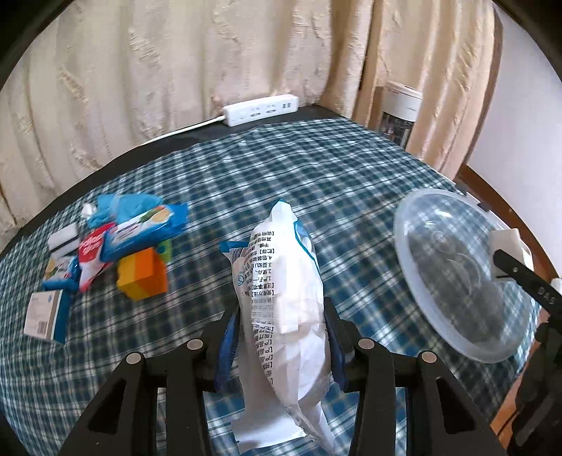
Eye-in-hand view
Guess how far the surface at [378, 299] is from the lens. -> 17.5 centimetres
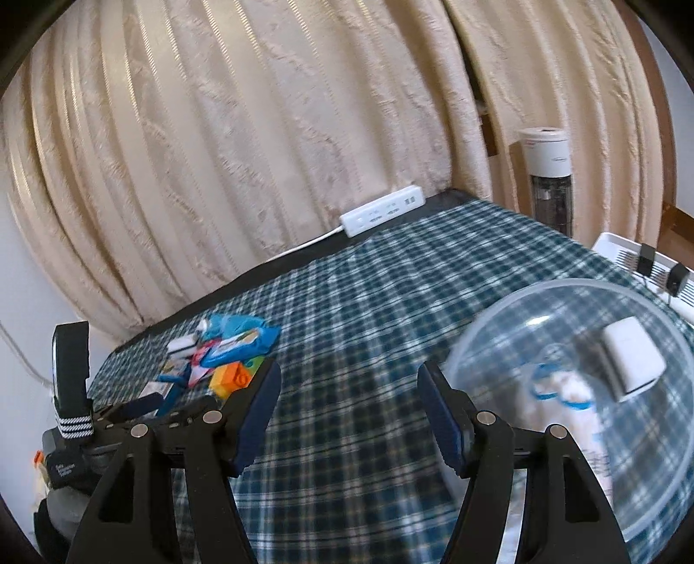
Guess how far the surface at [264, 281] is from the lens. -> 52.7 centimetres
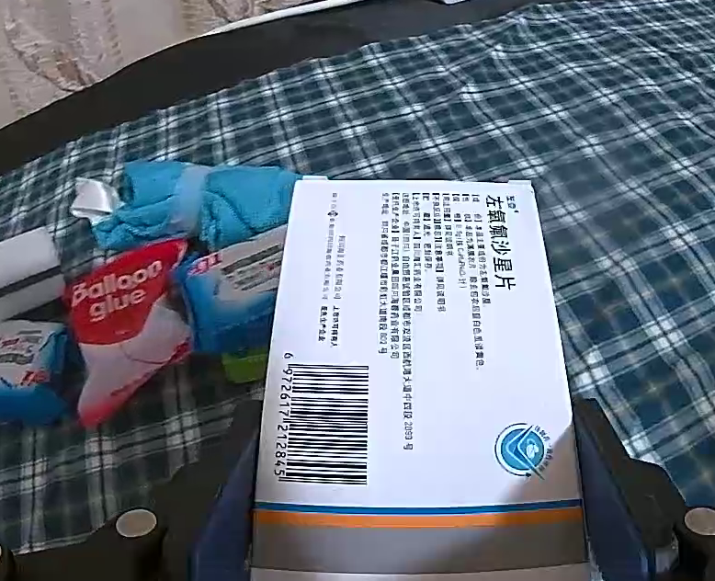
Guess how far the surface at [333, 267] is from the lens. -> 12.5 centimetres
